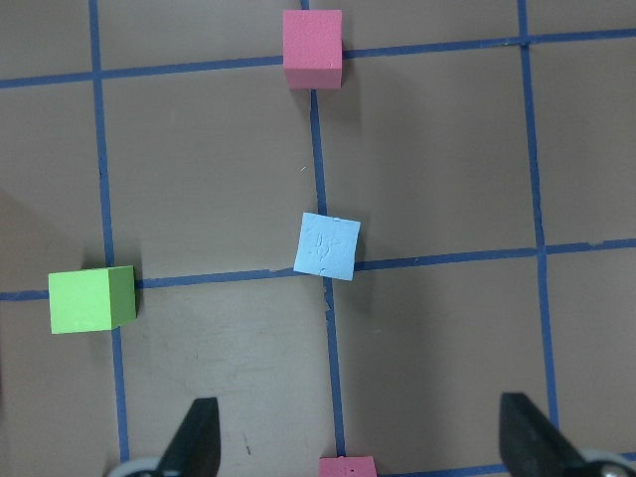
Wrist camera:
Measured sideways from the fingers, the position of the blue block located at (328, 240) is 0.007 meters left.
In the pointing direction, the distance still to close between the jaws and the blue block located at (328, 240) is 0.298 meters.
The vertical component of the blue block located at (328, 240)'s offset from the gripper axis, in the wrist image, is 0.023 meters up.
